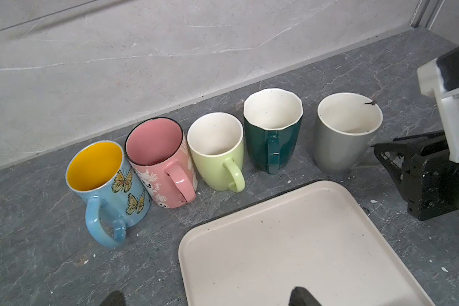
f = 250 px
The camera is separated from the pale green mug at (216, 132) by 40 cm.
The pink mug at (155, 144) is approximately 8 cm in width.
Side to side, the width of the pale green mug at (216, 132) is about 7 cm.
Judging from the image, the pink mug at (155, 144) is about 14 cm long.
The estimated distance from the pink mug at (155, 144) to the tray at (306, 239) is 26 cm.
